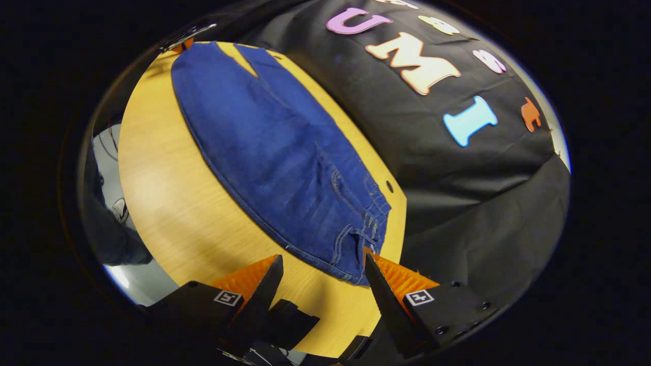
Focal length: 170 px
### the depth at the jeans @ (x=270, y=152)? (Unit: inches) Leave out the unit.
8.8

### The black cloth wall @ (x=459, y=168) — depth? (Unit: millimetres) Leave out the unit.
553

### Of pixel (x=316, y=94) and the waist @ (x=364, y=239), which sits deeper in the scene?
pixel (x=316, y=94)

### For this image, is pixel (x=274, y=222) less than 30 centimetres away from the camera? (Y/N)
Y

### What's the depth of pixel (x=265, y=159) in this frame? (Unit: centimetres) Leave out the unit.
21.2

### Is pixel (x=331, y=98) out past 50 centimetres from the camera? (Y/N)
Y

